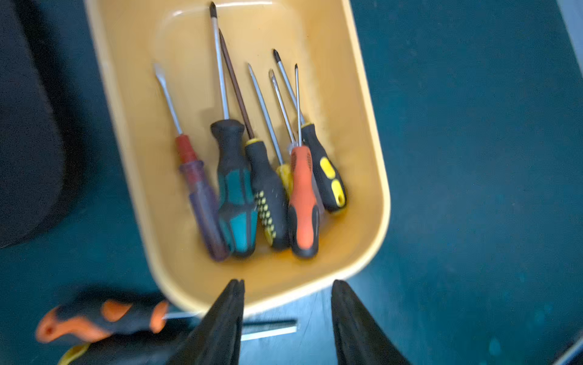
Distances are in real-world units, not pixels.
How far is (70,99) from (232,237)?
171mm

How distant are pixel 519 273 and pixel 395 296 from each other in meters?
0.179

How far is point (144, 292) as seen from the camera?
0.178m

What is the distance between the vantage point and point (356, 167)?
0.564 ft

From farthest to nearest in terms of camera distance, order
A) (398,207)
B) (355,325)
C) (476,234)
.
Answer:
(476,234) → (398,207) → (355,325)

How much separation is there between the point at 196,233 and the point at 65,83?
0.518 ft

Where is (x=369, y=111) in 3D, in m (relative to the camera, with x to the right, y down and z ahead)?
(0.057, -0.044, 0.144)

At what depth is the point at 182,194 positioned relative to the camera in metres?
0.168

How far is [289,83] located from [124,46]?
12.6 centimetres

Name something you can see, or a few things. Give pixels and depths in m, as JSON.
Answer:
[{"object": "yellow storage box", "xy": [382, 196], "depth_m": 0.150}, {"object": "orange-and-black screwdriver", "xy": [100, 315], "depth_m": 0.155}]

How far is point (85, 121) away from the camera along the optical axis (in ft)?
0.558

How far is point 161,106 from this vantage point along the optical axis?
0.169 meters

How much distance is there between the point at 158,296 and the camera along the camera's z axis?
0.592ft

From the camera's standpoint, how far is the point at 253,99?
0.192 metres

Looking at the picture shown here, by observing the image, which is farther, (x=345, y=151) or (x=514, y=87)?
(x=514, y=87)

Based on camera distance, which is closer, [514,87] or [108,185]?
[108,185]

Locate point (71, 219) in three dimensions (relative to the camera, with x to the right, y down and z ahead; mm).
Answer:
(-180, 31, 168)

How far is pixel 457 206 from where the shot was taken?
24.0cm
